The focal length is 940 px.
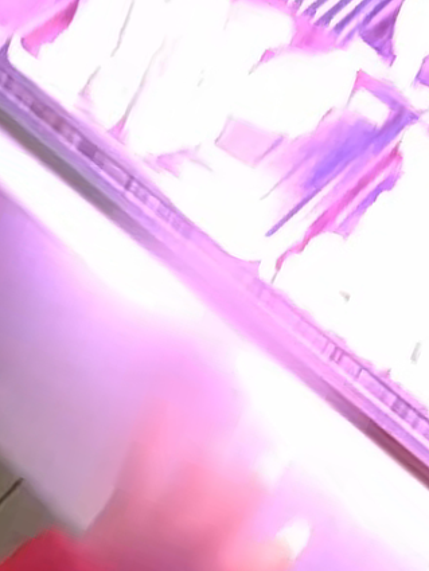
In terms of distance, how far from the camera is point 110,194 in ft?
2.331

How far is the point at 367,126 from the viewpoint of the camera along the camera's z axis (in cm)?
104.2

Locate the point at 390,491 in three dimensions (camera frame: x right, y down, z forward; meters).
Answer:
(0.120, 0.141, 0.630)

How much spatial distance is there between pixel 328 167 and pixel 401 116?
0.101 m

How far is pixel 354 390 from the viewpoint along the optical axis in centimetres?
65.6

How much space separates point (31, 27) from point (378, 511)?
0.666 m

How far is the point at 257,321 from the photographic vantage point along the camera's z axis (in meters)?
0.689

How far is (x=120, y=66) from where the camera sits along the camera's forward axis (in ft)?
3.499

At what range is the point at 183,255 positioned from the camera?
27.72 inches

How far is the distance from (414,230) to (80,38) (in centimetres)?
43.0

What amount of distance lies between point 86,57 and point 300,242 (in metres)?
0.325

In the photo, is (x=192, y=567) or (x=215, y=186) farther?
(x=215, y=186)

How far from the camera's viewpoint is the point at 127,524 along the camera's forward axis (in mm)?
443

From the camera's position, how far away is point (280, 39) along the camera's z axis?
1.105m

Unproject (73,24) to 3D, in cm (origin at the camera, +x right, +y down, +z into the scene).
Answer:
(-15.8, -29.1, 106.5)

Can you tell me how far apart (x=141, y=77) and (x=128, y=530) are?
717 mm

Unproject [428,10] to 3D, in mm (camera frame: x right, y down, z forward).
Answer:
(250, -321, 1103)

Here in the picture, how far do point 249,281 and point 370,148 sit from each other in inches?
15.55

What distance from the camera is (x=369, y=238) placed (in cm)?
97.1
